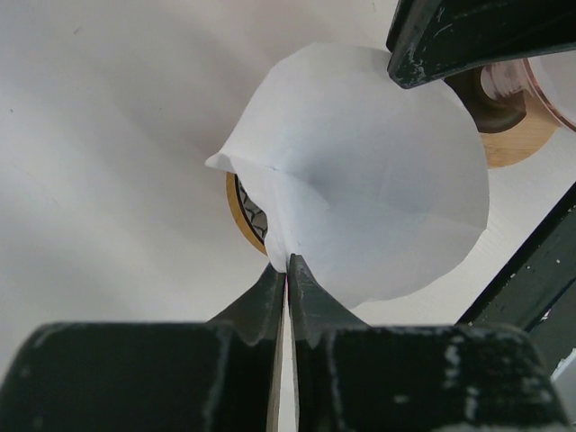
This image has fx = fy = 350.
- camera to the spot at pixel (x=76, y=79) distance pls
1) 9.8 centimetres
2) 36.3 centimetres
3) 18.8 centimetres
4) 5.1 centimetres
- 2)
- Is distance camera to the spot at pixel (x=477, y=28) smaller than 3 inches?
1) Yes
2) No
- 2)
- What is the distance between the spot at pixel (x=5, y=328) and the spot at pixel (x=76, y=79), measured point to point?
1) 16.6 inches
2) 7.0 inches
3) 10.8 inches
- 3)
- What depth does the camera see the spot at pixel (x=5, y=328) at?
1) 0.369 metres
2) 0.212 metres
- 1)
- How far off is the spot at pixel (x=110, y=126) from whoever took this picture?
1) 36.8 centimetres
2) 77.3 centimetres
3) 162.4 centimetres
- 1)
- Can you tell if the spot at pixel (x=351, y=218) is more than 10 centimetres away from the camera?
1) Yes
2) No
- 1)
